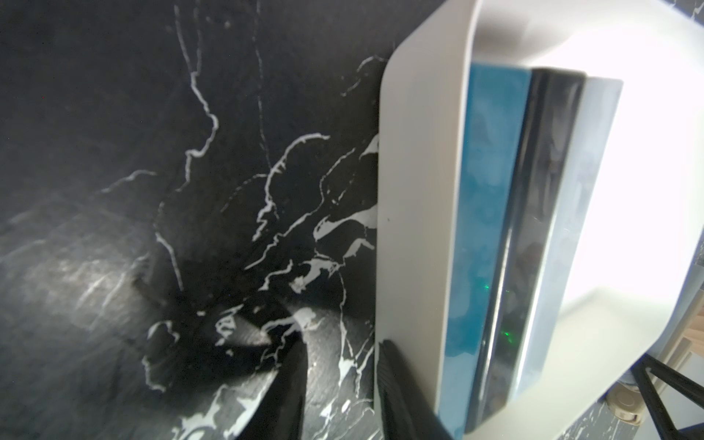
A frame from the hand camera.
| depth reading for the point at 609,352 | 17.2 cm |
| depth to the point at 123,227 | 6.4 cm |
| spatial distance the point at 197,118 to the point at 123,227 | 3.3 cm |
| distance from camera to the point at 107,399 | 7.1 cm |
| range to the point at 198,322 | 7.7 cm |
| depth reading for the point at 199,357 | 8.0 cm |
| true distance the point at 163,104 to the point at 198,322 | 6.0 cm |
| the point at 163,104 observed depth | 6.2 cm |
